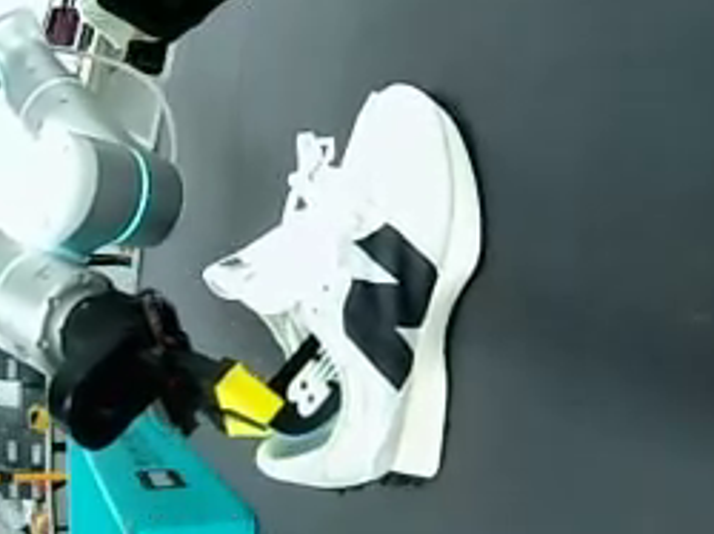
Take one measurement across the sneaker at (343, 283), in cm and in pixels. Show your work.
Real span ≈ 15.8 cm
Endpoints: (220, 259), (456, 305)
Span in pixels = √((456 − 220)² + (305 − 259)²) = 240 px
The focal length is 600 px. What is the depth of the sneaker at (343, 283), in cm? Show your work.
Depth = focal length × real span / span in pixels = 600 × 15.8 / 240 = 39.5 cm
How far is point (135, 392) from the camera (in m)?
0.41
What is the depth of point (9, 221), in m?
0.44
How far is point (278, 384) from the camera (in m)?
0.39
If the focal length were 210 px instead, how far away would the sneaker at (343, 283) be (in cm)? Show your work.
Depth = focal length × real span / span in pixels = 210 × 15.8 / 240 = 13.8 cm
